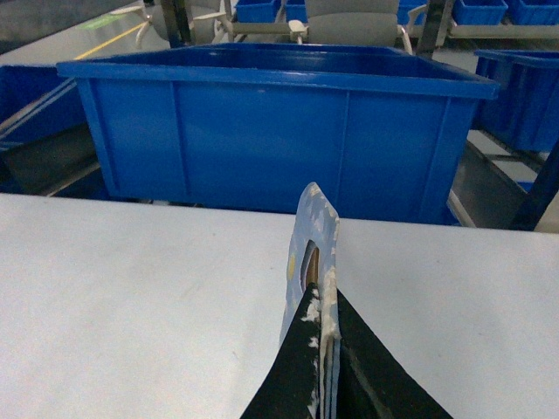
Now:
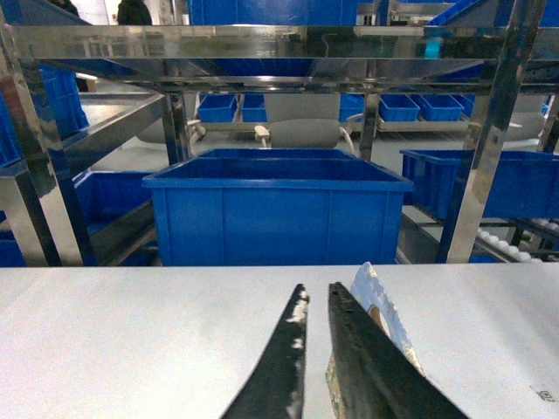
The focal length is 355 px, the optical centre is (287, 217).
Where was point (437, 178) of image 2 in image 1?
[527, 89]
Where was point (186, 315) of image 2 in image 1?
[84, 282]
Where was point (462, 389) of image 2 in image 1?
out of view
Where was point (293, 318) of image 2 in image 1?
on the gripper
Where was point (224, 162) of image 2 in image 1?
[223, 55]
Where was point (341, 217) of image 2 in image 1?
[364, 138]
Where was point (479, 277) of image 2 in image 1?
out of view
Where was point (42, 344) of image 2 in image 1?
out of view
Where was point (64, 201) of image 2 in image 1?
out of view
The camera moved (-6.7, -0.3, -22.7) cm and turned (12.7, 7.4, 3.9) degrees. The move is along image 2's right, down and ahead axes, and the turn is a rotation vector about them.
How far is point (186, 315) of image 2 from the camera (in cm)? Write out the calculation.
Match in image 1: (84, 282)
Lens distortion: small
Corrected for the turn = (84, 282) rotated by (-12.7, -7.4, -3.9) degrees = (7, 397)
Parallax in x = 7 − 186 = -179 px
Pixels from centre = 7 − 287 = -280 px
Depth = (focal length × move right − pixels from centre × move ahead) ÷ parallax = (355 × (-6.7) − (-280) × (-22.7)) ÷ (-179) = (-2378.5 − 6356) ÷ (-179) = -8734.5 ÷ (-179) = 48.8 cm
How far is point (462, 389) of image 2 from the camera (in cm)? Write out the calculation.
Match in image 1: out of view, so can't triangulate
Estimated depth ≈ 38.5 cm
